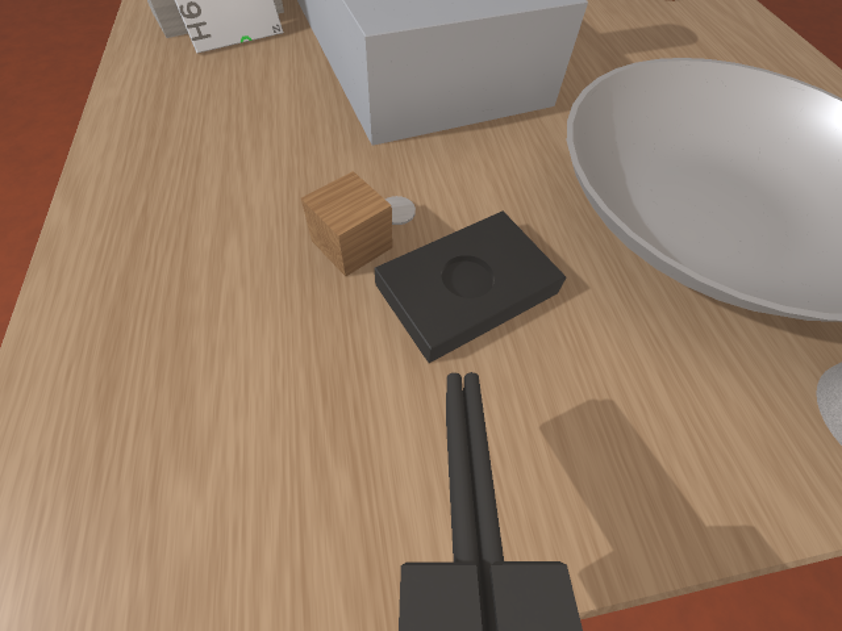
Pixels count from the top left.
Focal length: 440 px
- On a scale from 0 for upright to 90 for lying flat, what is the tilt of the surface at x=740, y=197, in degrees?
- 90 degrees.
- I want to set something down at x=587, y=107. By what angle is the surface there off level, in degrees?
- 57 degrees.
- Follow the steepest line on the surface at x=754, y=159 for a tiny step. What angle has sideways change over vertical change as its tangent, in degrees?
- 63 degrees.
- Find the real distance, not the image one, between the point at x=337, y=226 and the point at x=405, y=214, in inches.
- 2.0 inches.
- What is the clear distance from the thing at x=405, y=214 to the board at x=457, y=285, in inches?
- 1.0 inches.
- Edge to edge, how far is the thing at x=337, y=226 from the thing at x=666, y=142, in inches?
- 3.3 inches.
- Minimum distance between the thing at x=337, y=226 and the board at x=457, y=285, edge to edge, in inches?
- 0.5 inches.
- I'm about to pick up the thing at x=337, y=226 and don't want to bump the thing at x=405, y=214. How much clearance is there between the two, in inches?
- 0.3 inches.
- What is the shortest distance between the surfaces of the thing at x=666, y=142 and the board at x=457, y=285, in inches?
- 1.1 inches.
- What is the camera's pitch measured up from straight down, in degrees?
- 32 degrees.
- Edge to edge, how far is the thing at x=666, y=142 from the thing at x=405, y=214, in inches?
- 3.1 inches.
